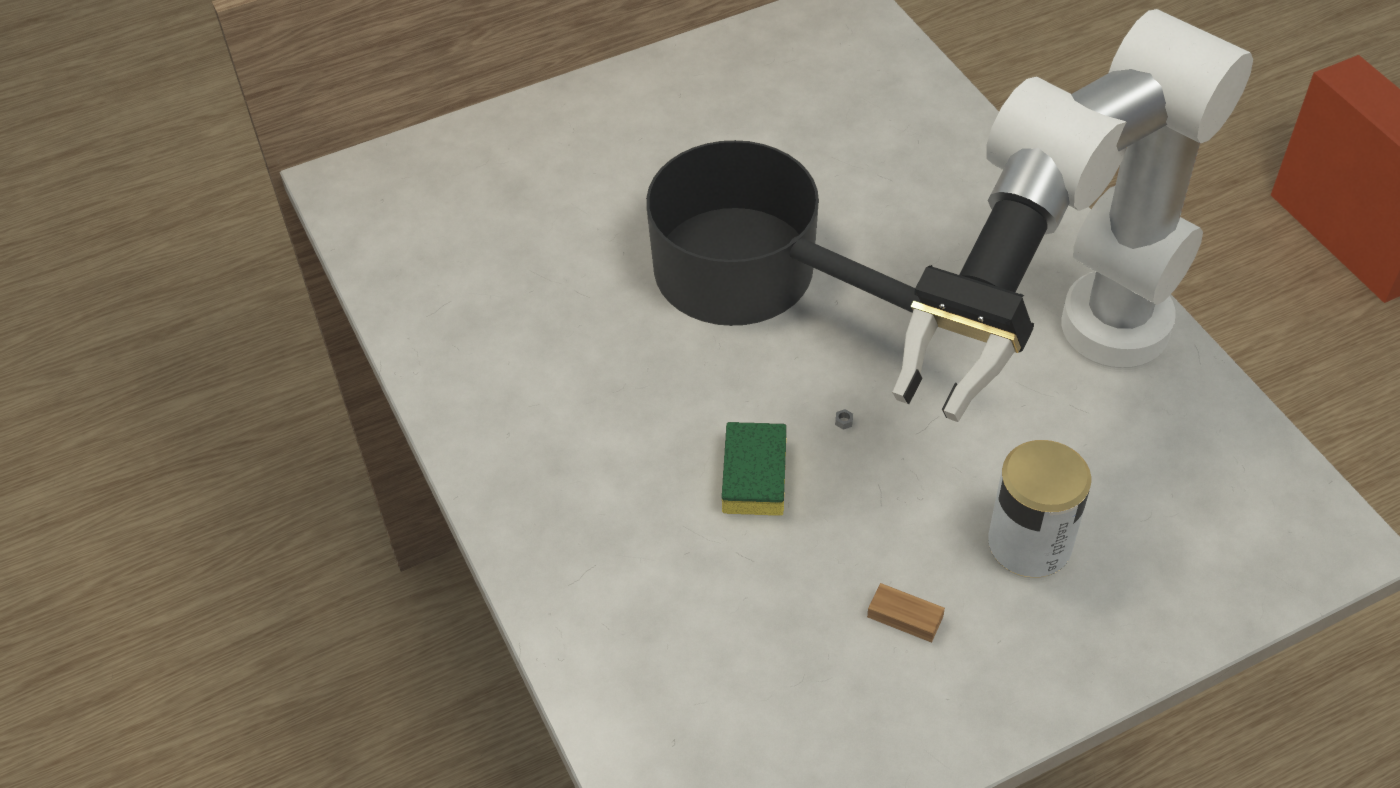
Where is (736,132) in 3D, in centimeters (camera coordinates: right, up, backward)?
(4.1, 29.0, -175.7)

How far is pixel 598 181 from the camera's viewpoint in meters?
1.71

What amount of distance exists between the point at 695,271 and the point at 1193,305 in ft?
4.61

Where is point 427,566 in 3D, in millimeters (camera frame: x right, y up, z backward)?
(-409, -259, -2376)

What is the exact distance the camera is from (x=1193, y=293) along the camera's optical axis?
2.67m

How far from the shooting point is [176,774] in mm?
2177

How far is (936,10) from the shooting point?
10.377 feet

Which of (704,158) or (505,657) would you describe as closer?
(704,158)

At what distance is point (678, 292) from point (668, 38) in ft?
1.41

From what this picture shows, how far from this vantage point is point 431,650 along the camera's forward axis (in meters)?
2.29

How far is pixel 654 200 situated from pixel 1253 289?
146.4 centimetres

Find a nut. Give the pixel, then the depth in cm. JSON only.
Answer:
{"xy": [844, 415], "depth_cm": 150.1}

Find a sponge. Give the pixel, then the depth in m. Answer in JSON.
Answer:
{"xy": [754, 468], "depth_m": 1.435}

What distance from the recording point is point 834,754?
1288 mm

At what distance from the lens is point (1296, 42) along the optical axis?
10.075 ft

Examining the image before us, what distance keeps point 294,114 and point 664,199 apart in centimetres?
41.8

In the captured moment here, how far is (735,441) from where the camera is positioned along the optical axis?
4.773ft

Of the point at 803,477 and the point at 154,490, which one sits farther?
the point at 154,490

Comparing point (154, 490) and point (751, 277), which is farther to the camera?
point (154, 490)
